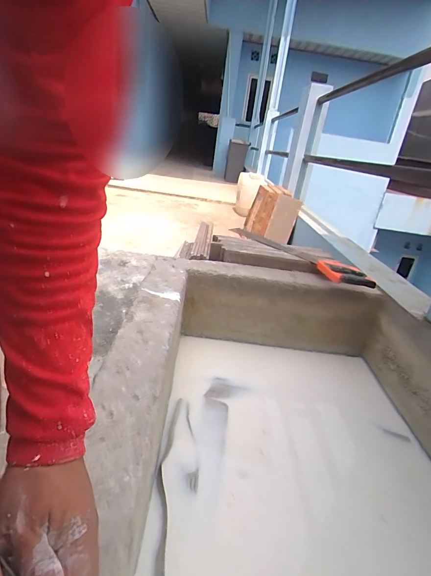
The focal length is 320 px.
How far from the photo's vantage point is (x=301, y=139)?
2177 millimetres

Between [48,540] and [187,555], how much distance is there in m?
0.356

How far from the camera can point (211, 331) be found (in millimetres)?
1027

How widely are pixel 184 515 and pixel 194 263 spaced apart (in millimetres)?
630

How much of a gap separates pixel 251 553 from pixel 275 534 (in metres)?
0.052

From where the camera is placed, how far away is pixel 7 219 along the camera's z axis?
22.8cm

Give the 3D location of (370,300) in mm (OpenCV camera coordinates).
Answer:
(459, 36, 942)

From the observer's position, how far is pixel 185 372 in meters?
0.848

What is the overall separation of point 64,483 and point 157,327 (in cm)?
38.9

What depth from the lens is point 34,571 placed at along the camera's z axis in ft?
0.658

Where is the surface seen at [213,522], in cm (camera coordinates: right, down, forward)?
(-0.3, 38.8, 52.8)

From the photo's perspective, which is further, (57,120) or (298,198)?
(298,198)

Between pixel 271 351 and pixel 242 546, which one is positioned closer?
pixel 242 546

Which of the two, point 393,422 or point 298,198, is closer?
point 393,422

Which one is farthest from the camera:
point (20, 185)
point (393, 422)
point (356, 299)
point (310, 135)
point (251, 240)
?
point (310, 135)

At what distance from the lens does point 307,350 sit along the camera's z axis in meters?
1.031

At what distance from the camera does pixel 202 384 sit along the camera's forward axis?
2.716ft

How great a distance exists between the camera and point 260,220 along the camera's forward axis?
2.221 metres

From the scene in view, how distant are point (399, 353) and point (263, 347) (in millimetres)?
382

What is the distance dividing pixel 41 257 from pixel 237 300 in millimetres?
774

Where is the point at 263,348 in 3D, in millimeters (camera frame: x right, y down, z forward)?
(156, 195, 1027)

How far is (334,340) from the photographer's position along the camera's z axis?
39.67 inches

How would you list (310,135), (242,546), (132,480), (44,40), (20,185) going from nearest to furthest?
(44,40)
(20,185)
(132,480)
(242,546)
(310,135)
